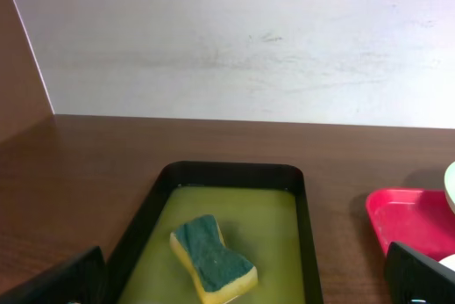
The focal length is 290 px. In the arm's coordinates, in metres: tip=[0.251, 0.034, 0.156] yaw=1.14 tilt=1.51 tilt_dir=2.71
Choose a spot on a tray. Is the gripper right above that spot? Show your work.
Tray: at (415, 220)
Going straight down, the gripper lands: below the picture
Offset right in the picture ≈ 0.209 m
Offset up in the picture ≈ 0.199 m
Picture right, in the arm's axes = (cos(yaw), sin(yaw)) = (cos(1.14), sin(1.14)) = (0.418, 0.909)
Picture up, in the arm's axes = (-sin(yaw), cos(yaw)) = (-0.909, 0.418)
Move = offset right · picture right + offset up · picture up = 0.209 · (0.418, 0.909) + 0.199 · (-0.909, 0.418) = (-0.094, 0.273) m
New position = tip + move = (0.251, 0.034) + (-0.094, 0.273) = (0.157, 0.307) m
Distance to move = √((-0.094)² + 0.273²) = 0.289 m
Lined up (within 0.02 m)? 0.289 ≥ 0.02, so no
